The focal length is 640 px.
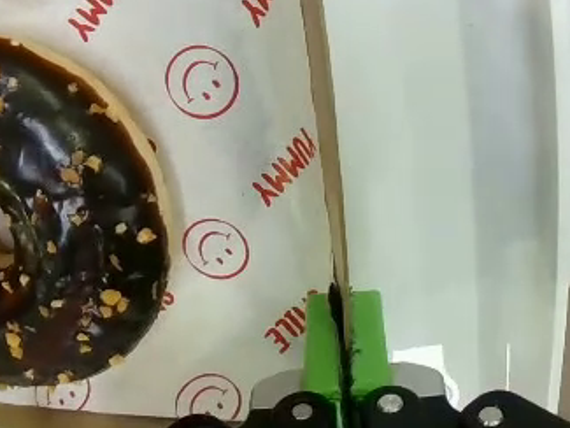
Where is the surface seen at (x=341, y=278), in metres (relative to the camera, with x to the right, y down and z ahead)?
(0.012, 0.014, 0.137)

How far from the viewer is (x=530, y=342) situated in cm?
16.3

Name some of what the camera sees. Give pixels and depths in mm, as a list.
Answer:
- shallow brown cardboard carton (318,95): 136 mm

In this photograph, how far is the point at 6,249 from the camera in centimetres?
14.9

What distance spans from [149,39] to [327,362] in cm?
8.1

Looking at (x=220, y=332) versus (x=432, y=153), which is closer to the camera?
(x=432, y=153)

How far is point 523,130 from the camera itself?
141 millimetres

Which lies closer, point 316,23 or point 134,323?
point 316,23

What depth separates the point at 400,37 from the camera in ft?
0.45

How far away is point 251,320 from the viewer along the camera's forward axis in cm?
16.9

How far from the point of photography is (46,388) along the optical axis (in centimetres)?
16.7

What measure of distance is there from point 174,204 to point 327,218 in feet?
0.12

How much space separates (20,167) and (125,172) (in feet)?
0.08

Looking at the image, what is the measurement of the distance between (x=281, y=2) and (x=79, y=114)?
51 mm

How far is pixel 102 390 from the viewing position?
17.2 centimetres

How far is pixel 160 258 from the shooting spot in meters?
0.14

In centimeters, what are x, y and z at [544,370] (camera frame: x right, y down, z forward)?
(7.2, 4.5, 16.4)

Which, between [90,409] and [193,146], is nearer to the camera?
[193,146]
